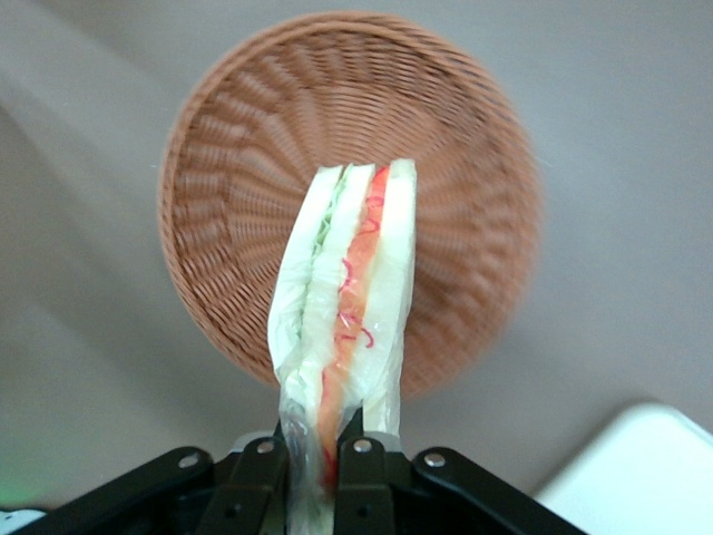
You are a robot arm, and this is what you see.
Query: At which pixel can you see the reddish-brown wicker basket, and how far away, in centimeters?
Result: [245, 134], 36 centimeters
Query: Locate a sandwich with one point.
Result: [345, 300]
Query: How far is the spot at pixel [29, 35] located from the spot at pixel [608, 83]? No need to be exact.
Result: 50 centimeters.
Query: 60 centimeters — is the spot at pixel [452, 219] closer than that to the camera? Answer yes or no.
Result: Yes.
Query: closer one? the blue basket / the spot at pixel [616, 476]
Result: I can't answer that: there isn't a blue basket in the photo.
